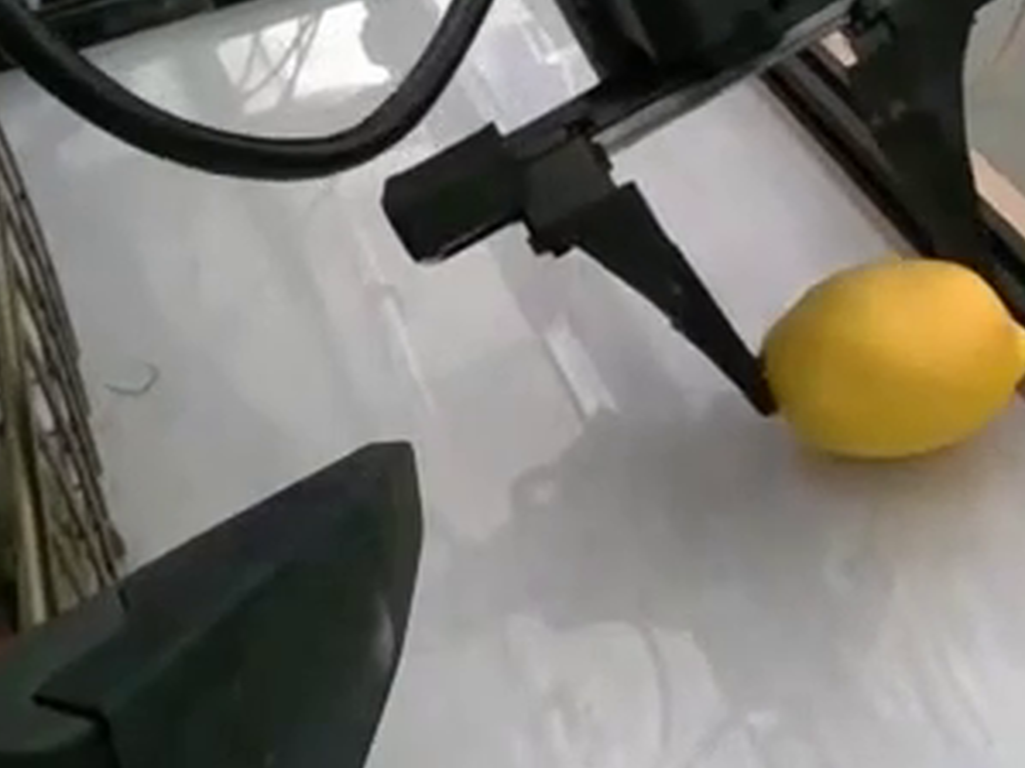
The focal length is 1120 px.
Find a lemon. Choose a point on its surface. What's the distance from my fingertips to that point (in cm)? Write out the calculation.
Where the fingertips would meet: pixel (780, 495), depth ≈ 10.9 cm
Lemon: pixel (899, 348), depth ≈ 28.3 cm
Forward = object depth - fingertip depth = 28.3 - 10.9 = 17.4 cm
Right of the fingertips ≈ 4.7 cm
Down from the fingertips ≈ -0.8 cm
Straight-line distance = sqrt(forward^2 + right^2 + down^2) = sqrt(17.4^2 + 4.7^2 + (-0.8)^2) = 18.0 cm
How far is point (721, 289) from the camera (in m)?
0.37
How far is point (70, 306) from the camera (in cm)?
39.9
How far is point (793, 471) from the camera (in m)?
0.31
